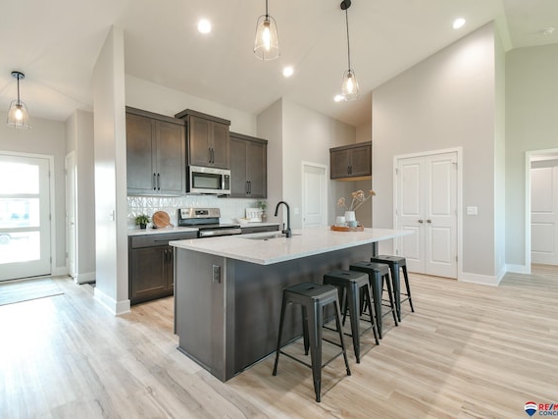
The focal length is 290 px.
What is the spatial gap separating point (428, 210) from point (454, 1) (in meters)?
2.98

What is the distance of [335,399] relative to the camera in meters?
1.81

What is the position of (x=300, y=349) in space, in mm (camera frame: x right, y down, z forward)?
(177, 1175, 2441)

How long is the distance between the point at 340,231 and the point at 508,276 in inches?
147

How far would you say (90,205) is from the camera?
4.61 m

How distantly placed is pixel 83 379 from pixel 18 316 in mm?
1865

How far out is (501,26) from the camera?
4.52 meters

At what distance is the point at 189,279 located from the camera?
2282 millimetres

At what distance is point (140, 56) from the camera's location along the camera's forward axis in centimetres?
381

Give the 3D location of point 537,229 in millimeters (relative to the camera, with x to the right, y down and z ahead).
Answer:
(5069, 386, 5877)

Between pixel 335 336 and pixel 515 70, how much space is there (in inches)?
226

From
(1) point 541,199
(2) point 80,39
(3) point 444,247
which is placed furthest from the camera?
(1) point 541,199

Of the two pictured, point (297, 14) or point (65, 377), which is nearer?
point (65, 377)

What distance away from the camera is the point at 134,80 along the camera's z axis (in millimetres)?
4220

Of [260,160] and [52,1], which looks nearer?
[52,1]

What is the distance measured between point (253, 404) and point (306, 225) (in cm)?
433

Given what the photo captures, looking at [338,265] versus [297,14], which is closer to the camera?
[338,265]

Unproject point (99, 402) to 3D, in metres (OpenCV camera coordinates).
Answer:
(-1.11, 1.19, 1.75)

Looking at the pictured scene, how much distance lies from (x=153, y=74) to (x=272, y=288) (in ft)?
12.1

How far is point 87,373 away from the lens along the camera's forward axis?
80.9 inches

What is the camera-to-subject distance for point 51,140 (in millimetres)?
4924

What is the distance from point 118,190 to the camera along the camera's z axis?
10.5 feet

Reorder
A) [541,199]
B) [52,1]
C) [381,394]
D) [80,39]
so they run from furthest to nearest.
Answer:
[541,199], [80,39], [52,1], [381,394]
